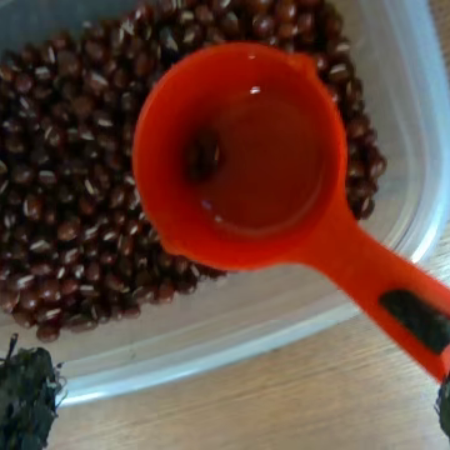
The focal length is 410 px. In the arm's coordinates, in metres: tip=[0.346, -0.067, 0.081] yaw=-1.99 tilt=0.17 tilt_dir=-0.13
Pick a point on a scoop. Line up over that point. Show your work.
Scoop: pixel (423, 314)
Spot straight below the gripper: (257, 328)
Error right in the image ≈ 0.040 m
Error up in the image ≈ 0.013 m
Image right, in the arm's axes = (cos(yaw), sin(yaw)) = (cos(-1.99), sin(-1.99)) = (-0.407, -0.913)
Image up, in the arm's axes = (-sin(yaw), cos(yaw)) = (0.913, -0.407)
Move = error right × image right + error up × image up = 0.040 × (-0.407, -0.913) + 0.013 × (0.913, -0.407) = (-0.004, -0.042) m
Goal = tip + move = (0.346, -0.067) + (-0.004, -0.042) = (0.342, -0.109) m
Length of the move = √((-0.004)² + (-0.042)²) = 0.042 m
Lined up before the move (within 0.02 m)? 0.042 ≥ 0.02, so no
